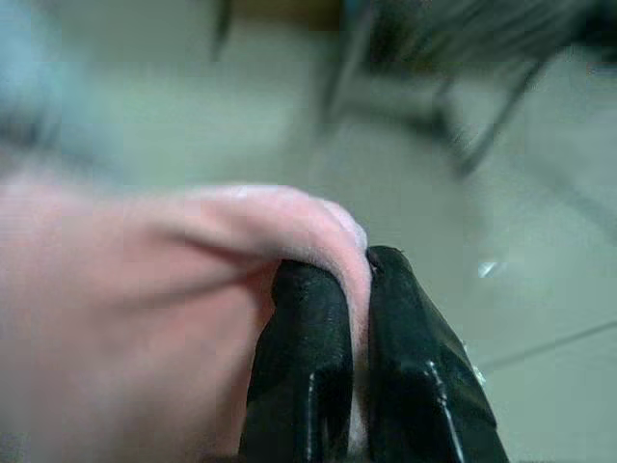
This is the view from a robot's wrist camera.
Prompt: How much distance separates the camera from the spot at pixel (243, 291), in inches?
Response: 3.7 in.

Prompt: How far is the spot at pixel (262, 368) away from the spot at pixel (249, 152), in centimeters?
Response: 79.6 cm.

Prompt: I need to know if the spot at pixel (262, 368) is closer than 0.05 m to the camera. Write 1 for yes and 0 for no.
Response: 0

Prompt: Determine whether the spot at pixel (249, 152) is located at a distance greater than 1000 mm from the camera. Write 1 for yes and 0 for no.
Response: 0

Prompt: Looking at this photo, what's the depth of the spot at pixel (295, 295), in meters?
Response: 0.069 m.

